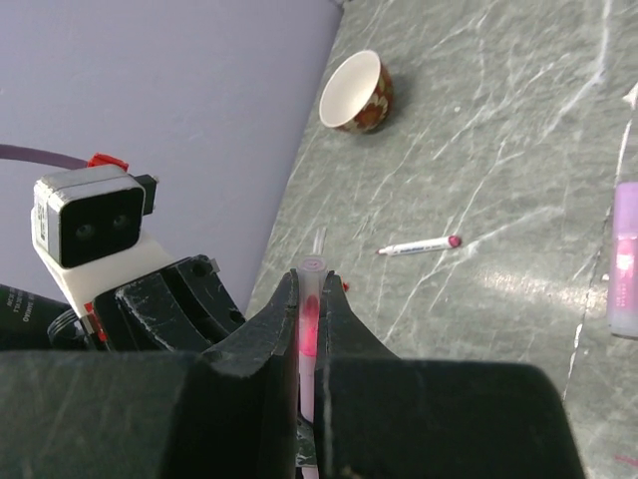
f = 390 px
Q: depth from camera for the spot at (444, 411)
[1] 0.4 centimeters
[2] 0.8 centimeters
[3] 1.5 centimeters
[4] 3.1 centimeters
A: [4]
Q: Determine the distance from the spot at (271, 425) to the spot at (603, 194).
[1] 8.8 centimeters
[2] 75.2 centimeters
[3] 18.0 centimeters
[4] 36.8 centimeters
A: [4]
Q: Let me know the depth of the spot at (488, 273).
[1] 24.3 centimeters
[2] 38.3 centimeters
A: [2]
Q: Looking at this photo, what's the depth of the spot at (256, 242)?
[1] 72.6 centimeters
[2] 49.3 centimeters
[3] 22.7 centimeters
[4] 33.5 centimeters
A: [1]
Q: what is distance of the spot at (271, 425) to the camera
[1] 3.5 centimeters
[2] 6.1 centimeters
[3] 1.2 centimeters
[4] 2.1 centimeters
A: [2]
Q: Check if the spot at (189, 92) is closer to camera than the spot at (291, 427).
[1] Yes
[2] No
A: [2]
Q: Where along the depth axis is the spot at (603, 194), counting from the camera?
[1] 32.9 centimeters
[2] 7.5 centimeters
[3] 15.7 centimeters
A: [1]
